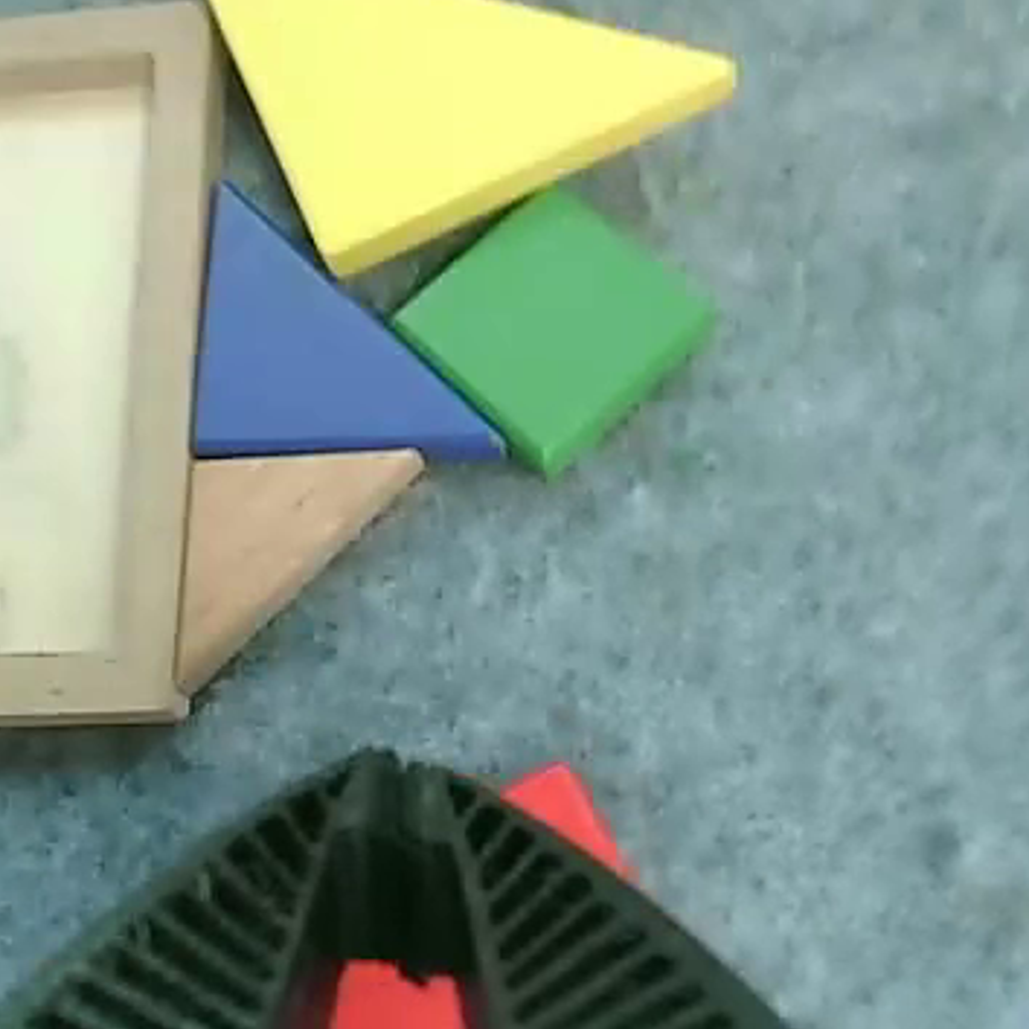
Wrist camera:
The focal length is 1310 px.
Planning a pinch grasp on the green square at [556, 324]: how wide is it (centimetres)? Somewhere near 3.5 centimetres.
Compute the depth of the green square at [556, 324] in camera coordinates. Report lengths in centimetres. The depth is 19.3 centimetres.
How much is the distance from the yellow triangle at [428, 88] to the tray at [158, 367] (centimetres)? 5.9 centimetres or so.
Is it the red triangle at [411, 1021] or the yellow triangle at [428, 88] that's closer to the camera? The red triangle sits closer.
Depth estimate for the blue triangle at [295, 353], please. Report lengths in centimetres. It's roughly 19.8 centimetres from the lens.
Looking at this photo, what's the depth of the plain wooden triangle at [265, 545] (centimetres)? 18.9 centimetres from the camera.
